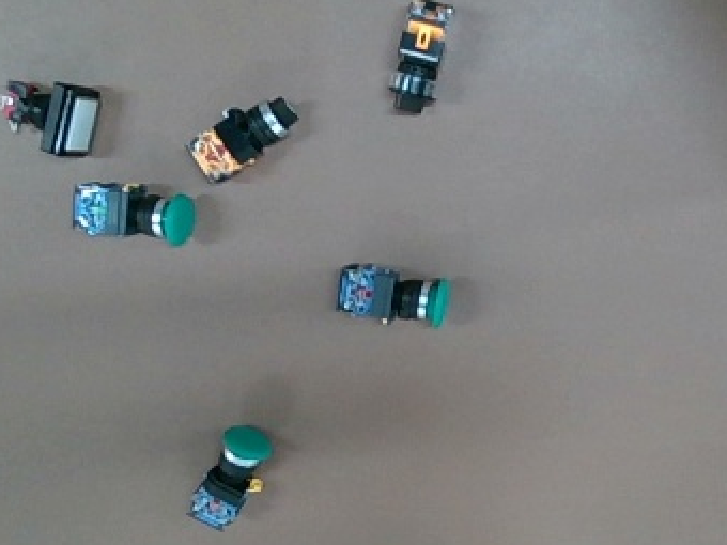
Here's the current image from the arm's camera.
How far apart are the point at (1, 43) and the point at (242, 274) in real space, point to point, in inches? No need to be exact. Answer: About 9 inches
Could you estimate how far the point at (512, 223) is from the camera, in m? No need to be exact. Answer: About 0.61 metres
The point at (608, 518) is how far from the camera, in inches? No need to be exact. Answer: About 25 inches
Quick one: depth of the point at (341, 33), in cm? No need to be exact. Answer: About 61 centimetres
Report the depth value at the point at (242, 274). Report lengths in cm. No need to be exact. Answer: About 65 centimetres
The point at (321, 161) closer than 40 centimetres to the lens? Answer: No
